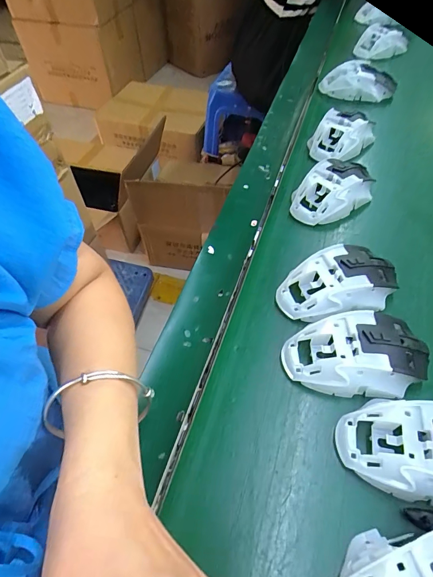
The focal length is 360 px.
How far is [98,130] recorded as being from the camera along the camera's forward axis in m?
1.534

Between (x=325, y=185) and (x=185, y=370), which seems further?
(x=325, y=185)

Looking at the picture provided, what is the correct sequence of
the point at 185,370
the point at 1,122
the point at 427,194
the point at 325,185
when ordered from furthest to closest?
the point at 427,194 > the point at 325,185 > the point at 185,370 > the point at 1,122

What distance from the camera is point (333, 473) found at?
265mm

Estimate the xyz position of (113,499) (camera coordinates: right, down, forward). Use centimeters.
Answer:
(-4.8, 9.8, 16.9)

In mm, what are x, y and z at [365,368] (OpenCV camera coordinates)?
(115, 62, 280)

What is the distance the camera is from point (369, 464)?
9.98 inches

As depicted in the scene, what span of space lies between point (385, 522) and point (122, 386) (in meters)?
0.199

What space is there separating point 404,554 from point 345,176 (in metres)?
0.349

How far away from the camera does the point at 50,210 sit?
0.209 m

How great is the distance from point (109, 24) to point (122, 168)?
2.453ft

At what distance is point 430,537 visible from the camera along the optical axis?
21.1 cm

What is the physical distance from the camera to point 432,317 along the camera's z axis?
1.118ft

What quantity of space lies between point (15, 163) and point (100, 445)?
15.9 cm

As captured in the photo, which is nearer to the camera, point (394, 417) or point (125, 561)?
point (125, 561)

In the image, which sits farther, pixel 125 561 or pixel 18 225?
pixel 18 225

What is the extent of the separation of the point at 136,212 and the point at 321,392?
0.952m

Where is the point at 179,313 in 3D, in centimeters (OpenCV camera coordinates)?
(-3.5, 2.4, 34.4)

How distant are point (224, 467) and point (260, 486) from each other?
0.029 m

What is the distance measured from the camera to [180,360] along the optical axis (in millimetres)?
318

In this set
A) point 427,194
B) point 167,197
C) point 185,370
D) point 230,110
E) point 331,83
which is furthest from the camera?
point 230,110

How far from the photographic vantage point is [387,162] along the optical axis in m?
0.491

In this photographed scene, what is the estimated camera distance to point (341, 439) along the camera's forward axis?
0.272 metres
